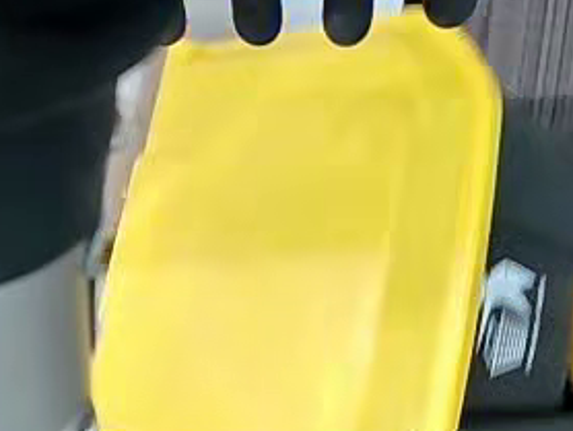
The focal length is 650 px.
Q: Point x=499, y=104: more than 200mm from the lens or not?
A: Yes.
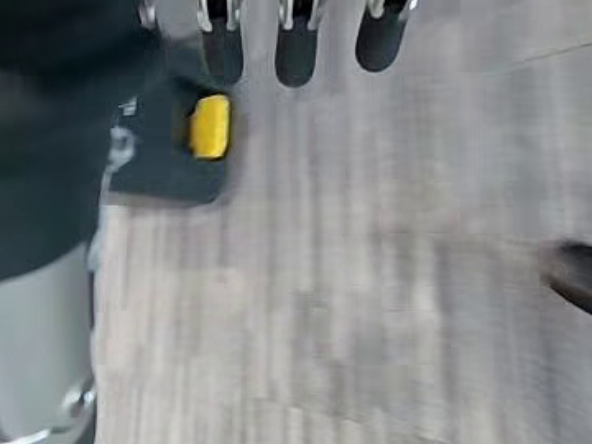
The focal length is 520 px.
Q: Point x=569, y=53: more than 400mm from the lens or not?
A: Yes.
